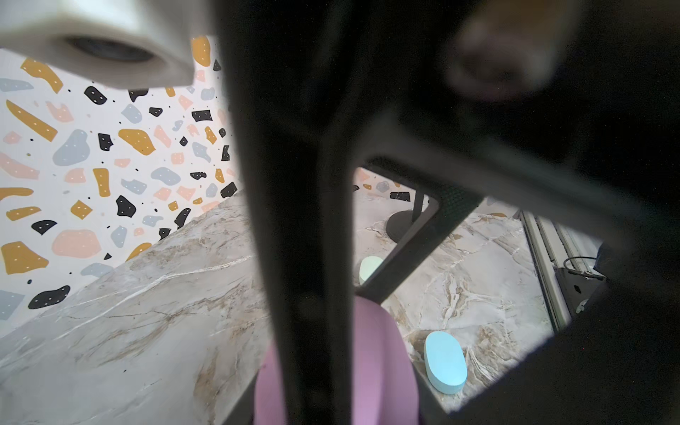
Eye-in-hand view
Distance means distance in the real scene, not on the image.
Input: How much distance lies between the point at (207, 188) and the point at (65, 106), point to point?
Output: 28.5 centimetres
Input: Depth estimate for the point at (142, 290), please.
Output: 40.3 centimetres
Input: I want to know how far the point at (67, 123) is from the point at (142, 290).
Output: 28.2 centimetres
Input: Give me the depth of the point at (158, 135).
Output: 50.7 centimetres
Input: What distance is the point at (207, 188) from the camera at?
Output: 63.6 centimetres
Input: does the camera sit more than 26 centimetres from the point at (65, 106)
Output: yes
